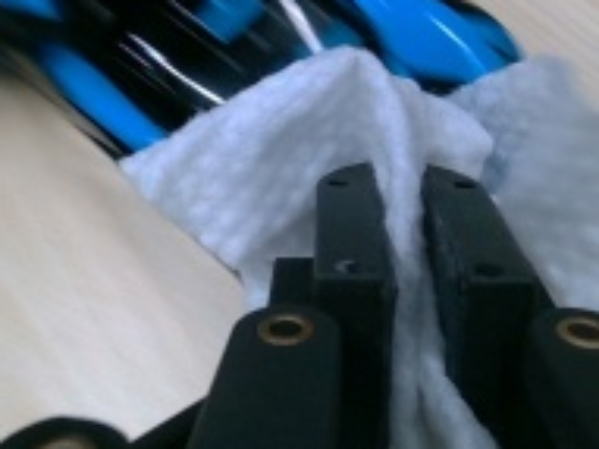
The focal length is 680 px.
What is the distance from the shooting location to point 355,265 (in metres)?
0.076

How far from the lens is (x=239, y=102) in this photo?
0.359 feet

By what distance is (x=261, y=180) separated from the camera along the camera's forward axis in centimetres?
10.4

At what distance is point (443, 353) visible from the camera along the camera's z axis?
0.276ft

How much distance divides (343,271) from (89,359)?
81 mm

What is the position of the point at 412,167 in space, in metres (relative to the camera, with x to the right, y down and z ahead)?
(0.017, -0.008, 0.099)

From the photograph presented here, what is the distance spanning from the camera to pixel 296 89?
10.5 cm

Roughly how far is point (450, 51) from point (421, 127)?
0.057 feet

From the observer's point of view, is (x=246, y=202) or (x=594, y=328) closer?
(x=594, y=328)

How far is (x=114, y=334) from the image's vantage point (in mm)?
140

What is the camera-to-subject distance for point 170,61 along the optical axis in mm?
138

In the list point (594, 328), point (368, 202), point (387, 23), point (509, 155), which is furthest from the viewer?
point (387, 23)

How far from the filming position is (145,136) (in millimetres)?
125

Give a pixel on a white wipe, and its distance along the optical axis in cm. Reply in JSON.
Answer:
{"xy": [584, 218], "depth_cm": 10.2}

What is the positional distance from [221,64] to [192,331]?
53mm

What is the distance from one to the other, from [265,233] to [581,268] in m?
0.047

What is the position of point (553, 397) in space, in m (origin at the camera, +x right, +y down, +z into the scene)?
(0.023, 0.015, 0.061)

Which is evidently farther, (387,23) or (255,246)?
(387,23)
